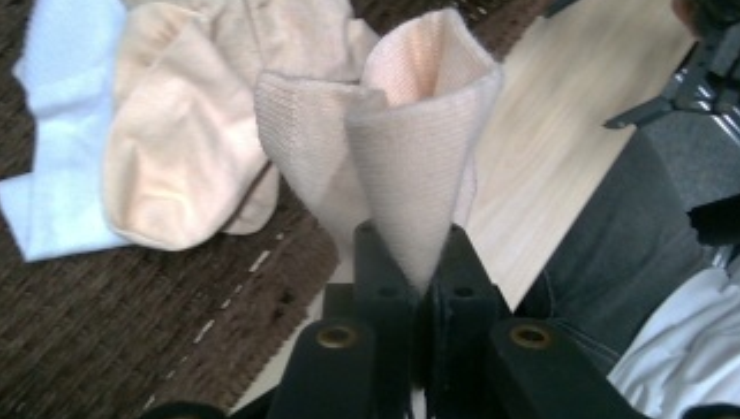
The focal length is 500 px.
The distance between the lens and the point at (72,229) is 26.7 cm.
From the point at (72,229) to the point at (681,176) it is 137.1 cm.
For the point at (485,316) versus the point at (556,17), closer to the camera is the point at (485,316).
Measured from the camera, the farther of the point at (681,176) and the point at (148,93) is the point at (681,176).
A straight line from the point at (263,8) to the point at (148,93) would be 9.0 cm long.
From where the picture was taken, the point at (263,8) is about 30.3 cm away.
